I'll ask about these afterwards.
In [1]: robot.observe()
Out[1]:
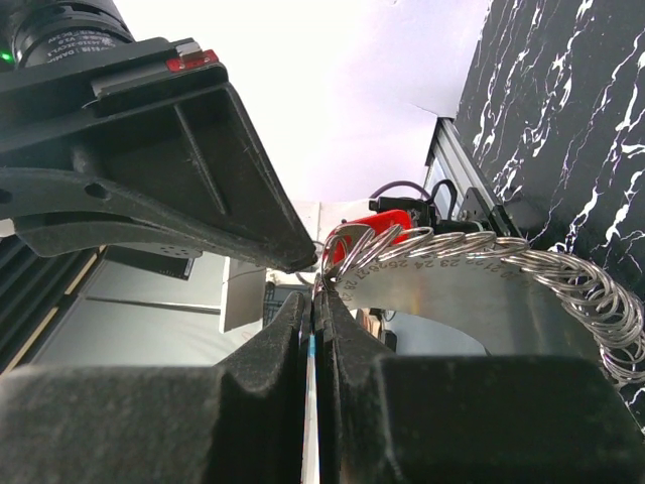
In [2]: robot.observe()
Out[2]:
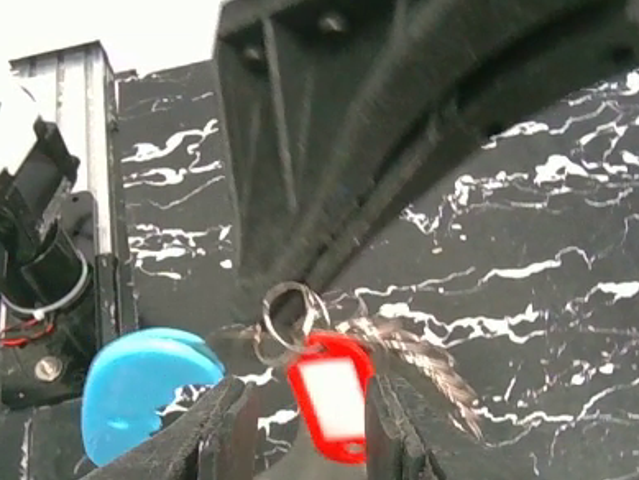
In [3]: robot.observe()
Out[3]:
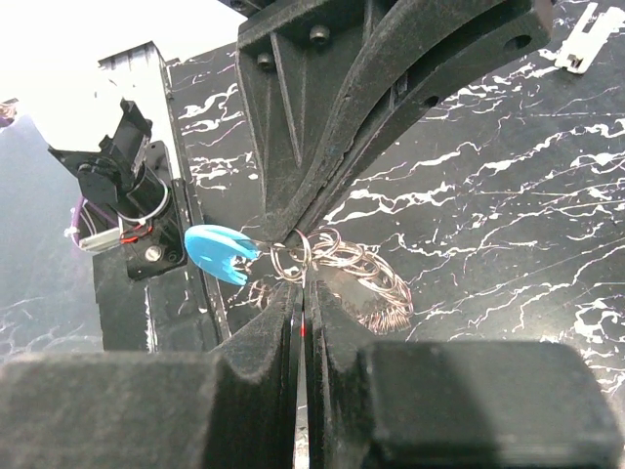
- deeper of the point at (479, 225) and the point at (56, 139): The point at (479, 225)
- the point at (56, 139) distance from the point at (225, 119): 24.0 centimeters
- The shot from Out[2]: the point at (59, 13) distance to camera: 67.7 centimeters
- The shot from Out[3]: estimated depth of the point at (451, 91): 13.3 centimeters
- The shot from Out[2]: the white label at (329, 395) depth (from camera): 17.5 centimeters
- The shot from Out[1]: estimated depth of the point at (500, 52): 50.1 centimeters
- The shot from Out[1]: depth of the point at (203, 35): 64.1 centimeters
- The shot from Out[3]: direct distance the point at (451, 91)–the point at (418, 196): 30.7 centimeters
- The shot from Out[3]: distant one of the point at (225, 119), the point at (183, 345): The point at (225, 119)
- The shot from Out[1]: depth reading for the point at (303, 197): 83.6 centimeters
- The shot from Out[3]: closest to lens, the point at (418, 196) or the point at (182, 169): The point at (418, 196)
